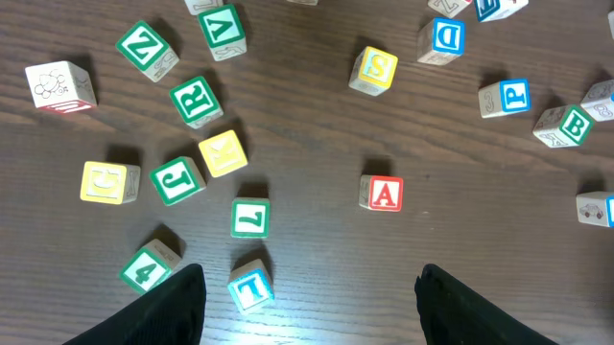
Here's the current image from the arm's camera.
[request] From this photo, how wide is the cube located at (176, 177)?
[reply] 0.033 metres.
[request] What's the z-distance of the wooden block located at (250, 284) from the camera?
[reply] 0.251 metres.
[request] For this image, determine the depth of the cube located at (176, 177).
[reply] 0.242 metres.
